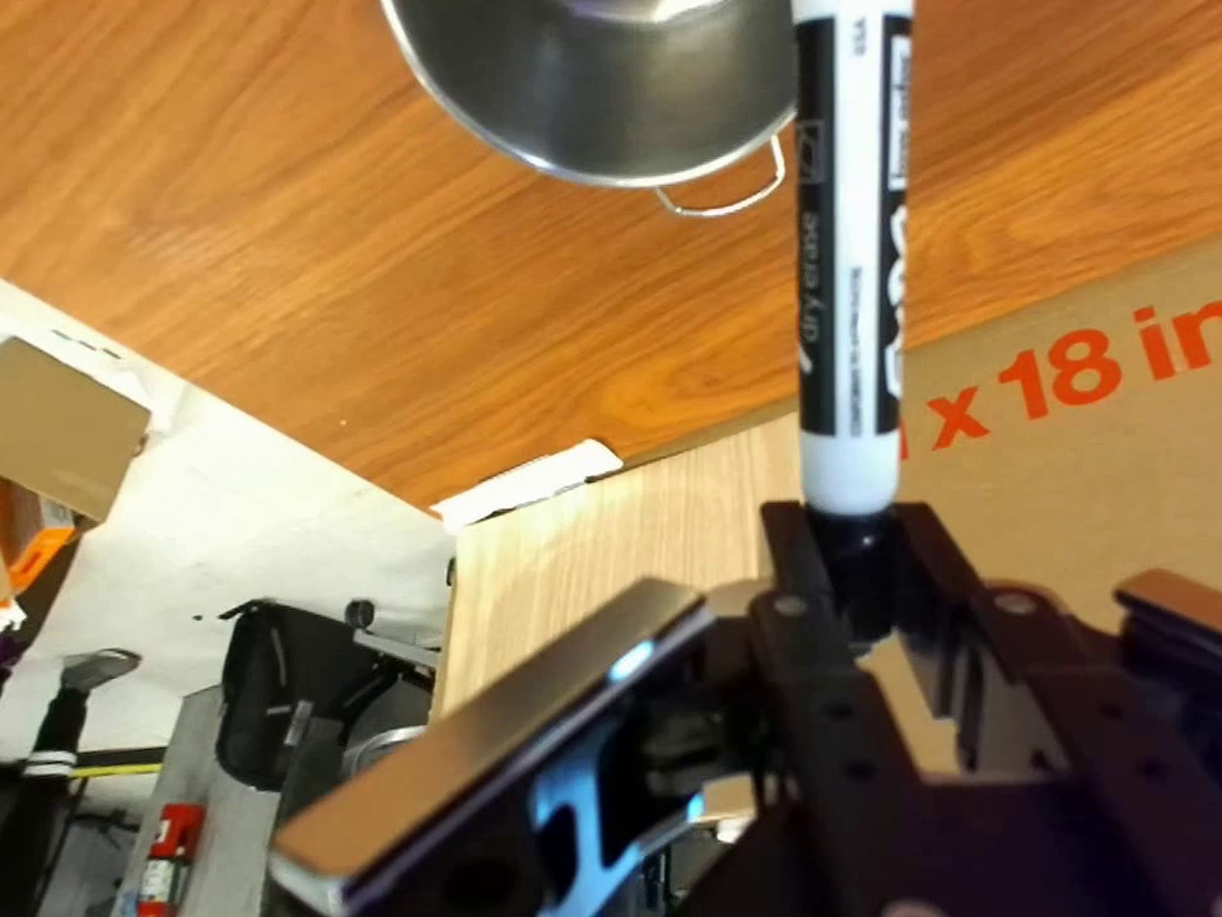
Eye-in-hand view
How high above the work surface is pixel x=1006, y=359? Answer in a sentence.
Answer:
Pixel x=1006, y=359 is 2.0 cm above the work surface.
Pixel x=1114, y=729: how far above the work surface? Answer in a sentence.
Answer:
Pixel x=1114, y=729 is 22.2 cm above the work surface.
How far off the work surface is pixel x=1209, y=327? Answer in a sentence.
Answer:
Pixel x=1209, y=327 is 3.6 cm above the work surface.
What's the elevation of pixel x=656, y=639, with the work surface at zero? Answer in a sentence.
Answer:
Measured up from the work surface, pixel x=656, y=639 is at 20.7 cm.
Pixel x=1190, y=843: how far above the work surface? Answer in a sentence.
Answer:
Pixel x=1190, y=843 is 23.5 cm above the work surface.
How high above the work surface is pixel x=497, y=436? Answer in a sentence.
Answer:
Pixel x=497, y=436 is 0.0 cm above the work surface.
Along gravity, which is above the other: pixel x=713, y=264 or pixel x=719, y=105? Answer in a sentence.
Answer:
Of pixel x=713, y=264 and pixel x=719, y=105, pixel x=719, y=105 is higher.
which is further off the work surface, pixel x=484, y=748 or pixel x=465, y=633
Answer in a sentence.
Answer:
The one that's higher is pixel x=484, y=748.
